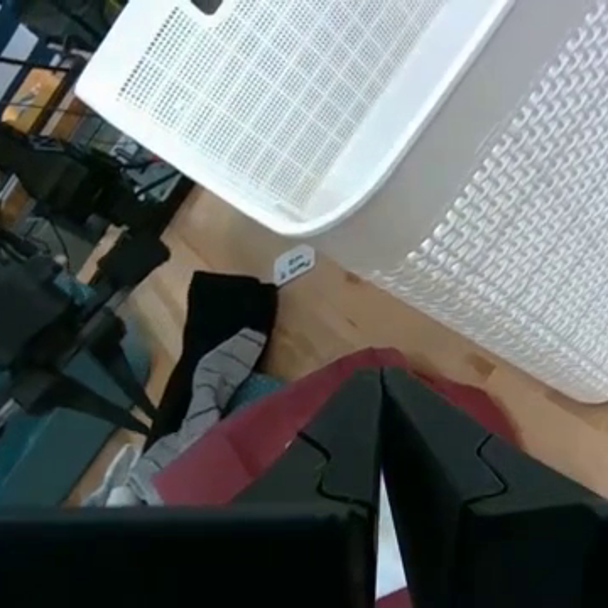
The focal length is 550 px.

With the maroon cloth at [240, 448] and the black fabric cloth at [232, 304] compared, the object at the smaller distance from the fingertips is the maroon cloth.
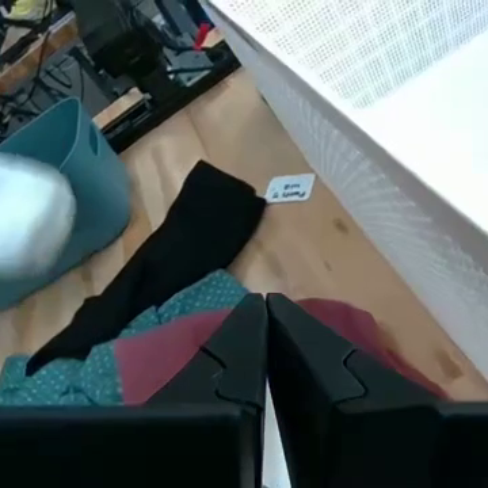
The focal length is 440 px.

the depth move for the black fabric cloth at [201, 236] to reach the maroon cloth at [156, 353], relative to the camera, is closer
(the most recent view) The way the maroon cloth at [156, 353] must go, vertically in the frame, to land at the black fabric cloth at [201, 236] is up.
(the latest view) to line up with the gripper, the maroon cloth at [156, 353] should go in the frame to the right.
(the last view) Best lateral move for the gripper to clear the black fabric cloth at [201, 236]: right.
